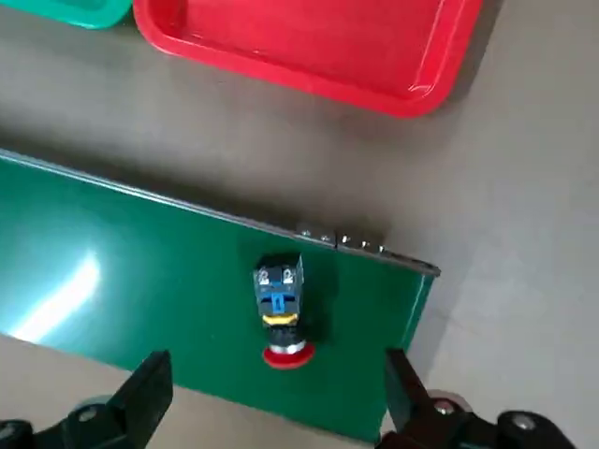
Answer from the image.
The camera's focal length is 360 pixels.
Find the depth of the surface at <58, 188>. 28.1 cm
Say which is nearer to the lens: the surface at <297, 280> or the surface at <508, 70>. the surface at <297, 280>
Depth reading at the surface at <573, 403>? 35.2 cm
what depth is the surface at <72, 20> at 29.3 cm
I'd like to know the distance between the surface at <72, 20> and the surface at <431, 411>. 36.7 cm
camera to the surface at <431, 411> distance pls 9.5 cm
